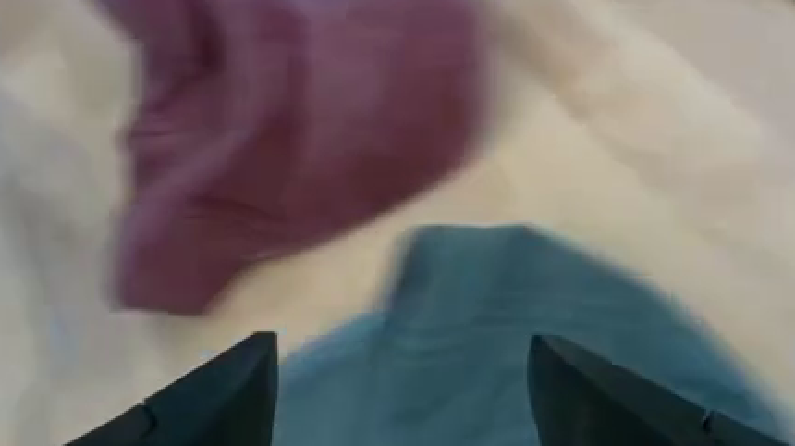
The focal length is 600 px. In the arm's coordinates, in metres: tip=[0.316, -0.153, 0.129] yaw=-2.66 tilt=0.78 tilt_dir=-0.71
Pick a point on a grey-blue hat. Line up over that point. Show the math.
Grey-blue hat: pixel (494, 384)
Where the gripper would land: (500, 425)
Error right in the picture ≈ -0.001 m
Error up in the picture ≈ 0.015 m
Picture right, in the arm's axes = (cos(yaw), sin(yaw)) = (cos(-2.66), sin(-2.66)) = (-0.886, -0.463)
Picture up, in the arm's axes = (-sin(yaw), cos(yaw)) = (0.463, -0.886)
Move = error right × picture right + error up × picture up = -0.001 × (-0.886, -0.463) + 0.015 × (0.463, -0.886) = (0.008, -0.013) m
Target = tip + move = (0.316, -0.153) + (0.008, -0.013) = (0.324, -0.166) m
Distance to move = √(0.008² + (-0.013)²) = 0.015 m
Lined up already (within 0.02 m)? 0.015 < 0.02, so yes
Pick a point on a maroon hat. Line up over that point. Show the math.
Maroon hat: pixel (291, 124)
Where the gripper would land: (500, 425)
Error right in the picture ≈ -0.067 m
Error up in the picture ≈ 0.118 m
Picture right, in the arm's axes = (cos(yaw), sin(yaw)) = (cos(-2.66), sin(-2.66)) = (-0.886, -0.463)
Picture up, in the arm's axes = (-sin(yaw), cos(yaw)) = (0.463, -0.886)
Move = error right × picture right + error up × picture up = -0.067 × (-0.886, -0.463) + 0.118 × (0.463, -0.886) = (0.114, -0.074) m
Target = tip + move = (0.316, -0.153) + (0.114, -0.074) = (0.430, -0.227) m
Distance to move = √(0.114² + (-0.074)²) = 0.136 m
Lined up already (within 0.02 m)? 0.136 ≥ 0.02, so no
